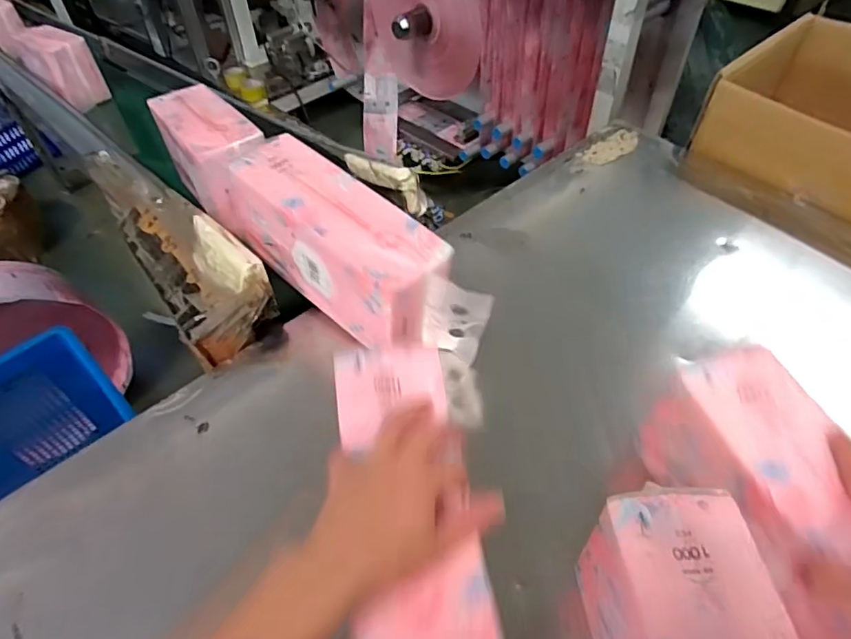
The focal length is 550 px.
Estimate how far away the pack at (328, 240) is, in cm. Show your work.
Edges: (235, 196), (420, 330)
True size ≈ 25.1 cm
Size in the image = √((420 − 235)² + (330 − 196)²) = 228 px
Depth = focal length × true size ÷ size in the image = 550 × 25.1 ÷ 228 = 60.5 cm
